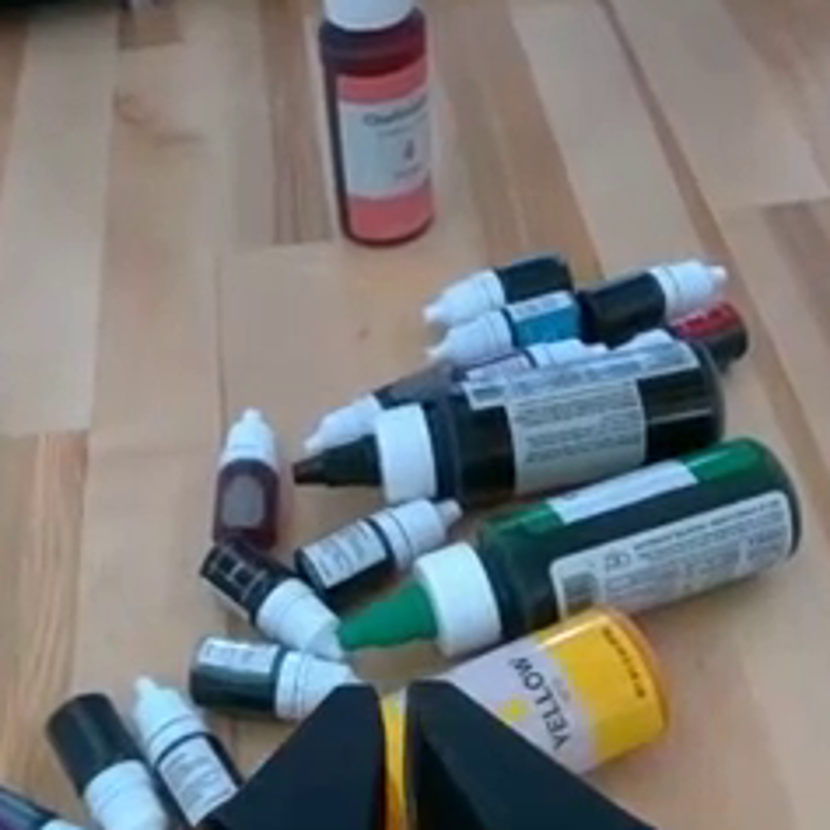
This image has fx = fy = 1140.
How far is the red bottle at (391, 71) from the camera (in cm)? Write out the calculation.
True span ≈ 3.2 cm
Edges: (328, 75), (426, 70)
Span in pixels = √((426 − 328)² + (75 − 70)²) = 98 px
Depth = focal length × true span / span in pixels = 1140 × 3.2 / 98 = 37.2 cm
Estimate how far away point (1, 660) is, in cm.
32.3
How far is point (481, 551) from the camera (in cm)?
28.9
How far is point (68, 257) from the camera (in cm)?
43.1
